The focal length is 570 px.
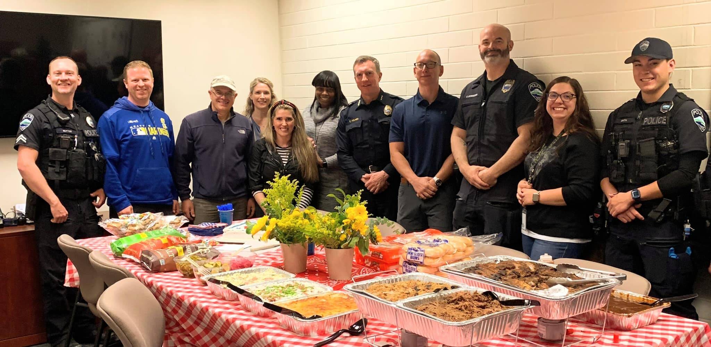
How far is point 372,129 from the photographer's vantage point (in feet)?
14.5

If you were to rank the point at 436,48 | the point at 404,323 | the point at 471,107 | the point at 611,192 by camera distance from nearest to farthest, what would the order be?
1. the point at 404,323
2. the point at 611,192
3. the point at 471,107
4. the point at 436,48

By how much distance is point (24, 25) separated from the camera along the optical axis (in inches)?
178

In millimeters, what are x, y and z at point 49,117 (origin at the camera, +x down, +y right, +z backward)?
(-374, -2024, -3797)

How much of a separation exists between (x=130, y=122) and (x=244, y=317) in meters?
2.61

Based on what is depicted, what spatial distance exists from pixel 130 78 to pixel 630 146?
3302mm

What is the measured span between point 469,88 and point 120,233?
2442 mm

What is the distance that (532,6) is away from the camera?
3.99 metres

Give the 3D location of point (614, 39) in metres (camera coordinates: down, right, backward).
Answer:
(-0.84, 1.62, -3.58)

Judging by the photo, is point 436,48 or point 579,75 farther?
point 436,48

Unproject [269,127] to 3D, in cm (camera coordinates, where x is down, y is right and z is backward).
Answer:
(-35, -65, -432)

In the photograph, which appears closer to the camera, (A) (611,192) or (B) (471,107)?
(A) (611,192)

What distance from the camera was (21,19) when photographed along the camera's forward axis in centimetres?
451

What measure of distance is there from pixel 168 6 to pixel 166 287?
12.7 ft

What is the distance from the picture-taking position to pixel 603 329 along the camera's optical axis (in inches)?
66.1

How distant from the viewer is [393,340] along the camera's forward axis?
66.7 inches

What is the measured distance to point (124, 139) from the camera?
13.2 ft

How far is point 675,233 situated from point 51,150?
3789mm

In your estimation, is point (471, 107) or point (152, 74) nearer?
point (471, 107)

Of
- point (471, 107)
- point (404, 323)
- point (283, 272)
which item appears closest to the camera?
point (404, 323)

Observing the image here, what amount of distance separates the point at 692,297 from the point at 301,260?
1418 millimetres

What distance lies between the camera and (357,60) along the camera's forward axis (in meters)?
4.51

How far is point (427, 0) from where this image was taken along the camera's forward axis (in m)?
4.72
